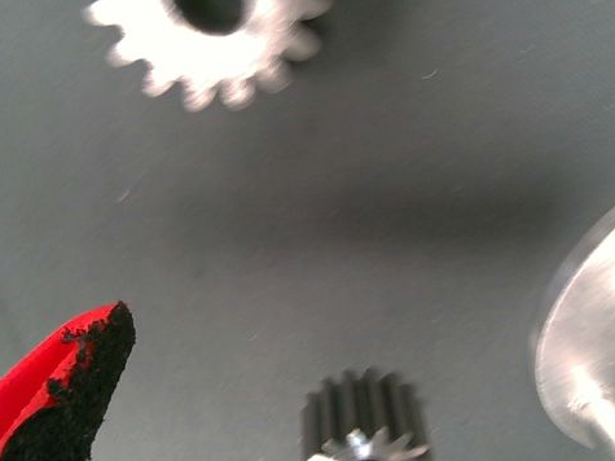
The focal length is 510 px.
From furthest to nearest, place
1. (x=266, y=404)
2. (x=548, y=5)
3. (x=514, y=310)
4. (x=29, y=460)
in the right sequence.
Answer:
(x=266, y=404) > (x=514, y=310) > (x=548, y=5) > (x=29, y=460)

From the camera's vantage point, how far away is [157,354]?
16.4 cm

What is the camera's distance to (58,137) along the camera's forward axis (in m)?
0.125

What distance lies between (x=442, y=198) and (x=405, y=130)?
0.023 m

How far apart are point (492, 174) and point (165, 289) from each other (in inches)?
3.88

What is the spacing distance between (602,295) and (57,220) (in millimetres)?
157

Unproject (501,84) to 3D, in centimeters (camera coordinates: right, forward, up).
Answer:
(4.8, 12.0, 3.6)

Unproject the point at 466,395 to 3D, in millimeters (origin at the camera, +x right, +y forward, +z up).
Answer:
(57, 178, -59)

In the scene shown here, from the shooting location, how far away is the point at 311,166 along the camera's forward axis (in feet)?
0.427

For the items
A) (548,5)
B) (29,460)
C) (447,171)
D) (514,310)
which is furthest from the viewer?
(514,310)

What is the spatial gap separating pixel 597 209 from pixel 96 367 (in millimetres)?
132

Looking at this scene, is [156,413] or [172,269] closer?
[172,269]

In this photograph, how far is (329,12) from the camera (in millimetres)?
110

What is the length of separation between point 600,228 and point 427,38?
2.99 inches

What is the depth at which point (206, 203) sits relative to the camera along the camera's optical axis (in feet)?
0.445

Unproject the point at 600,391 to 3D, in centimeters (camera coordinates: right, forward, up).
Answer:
(10.0, 16.8, -5.5)

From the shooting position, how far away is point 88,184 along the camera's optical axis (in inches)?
5.19

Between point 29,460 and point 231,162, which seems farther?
point 231,162

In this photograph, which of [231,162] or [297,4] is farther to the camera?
[231,162]

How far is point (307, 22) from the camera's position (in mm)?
111

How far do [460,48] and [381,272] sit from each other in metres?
0.067

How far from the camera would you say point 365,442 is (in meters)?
0.152

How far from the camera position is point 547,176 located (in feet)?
0.437
